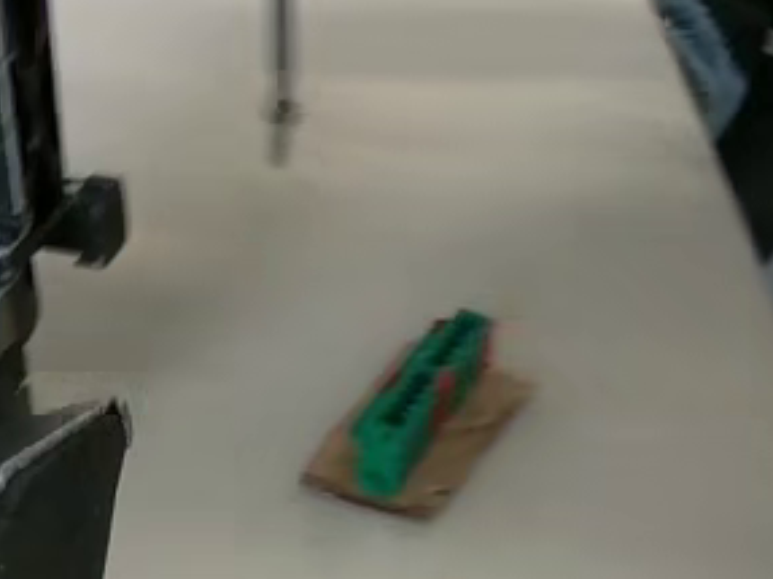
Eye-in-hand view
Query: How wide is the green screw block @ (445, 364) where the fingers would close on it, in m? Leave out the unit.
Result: 0.013
